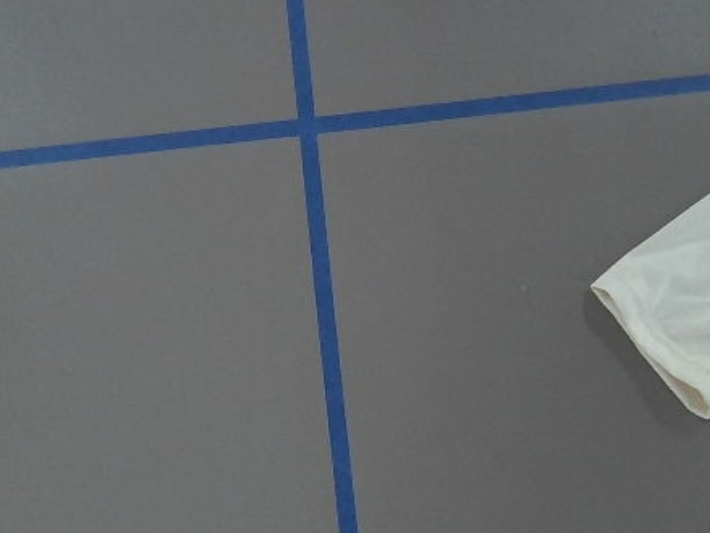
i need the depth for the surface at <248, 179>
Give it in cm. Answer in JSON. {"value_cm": 42.7}
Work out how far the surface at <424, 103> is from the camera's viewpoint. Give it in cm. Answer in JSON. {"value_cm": 43.1}
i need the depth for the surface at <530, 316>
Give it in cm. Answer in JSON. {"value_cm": 41.4}
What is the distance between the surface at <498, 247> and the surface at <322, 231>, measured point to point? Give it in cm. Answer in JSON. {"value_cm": 9.9}
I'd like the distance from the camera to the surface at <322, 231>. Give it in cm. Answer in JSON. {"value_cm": 42.2}
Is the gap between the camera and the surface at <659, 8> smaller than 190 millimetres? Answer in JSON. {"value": false}
